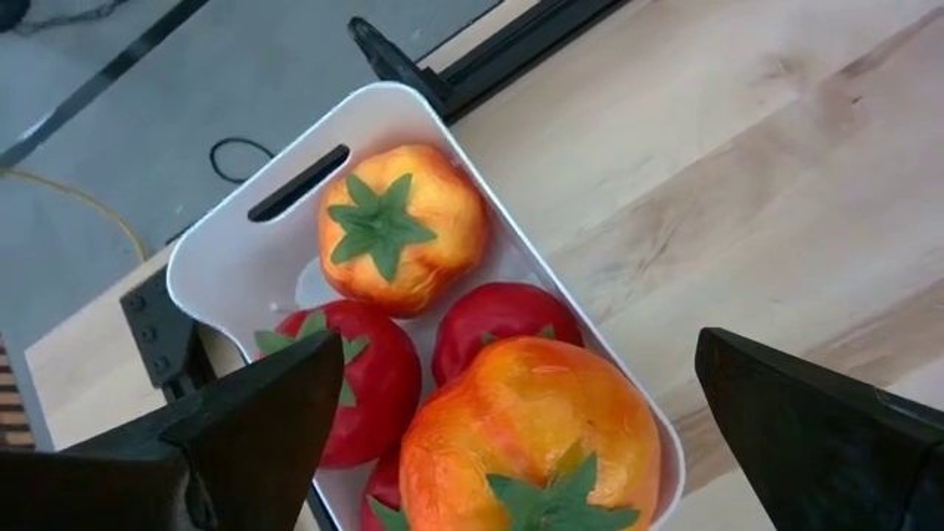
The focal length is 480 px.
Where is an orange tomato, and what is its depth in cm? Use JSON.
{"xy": [401, 213], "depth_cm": 19.7}
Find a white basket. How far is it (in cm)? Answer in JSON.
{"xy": [244, 270], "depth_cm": 23.4}
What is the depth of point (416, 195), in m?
0.198
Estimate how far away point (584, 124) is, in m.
0.256
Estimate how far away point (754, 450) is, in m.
0.088
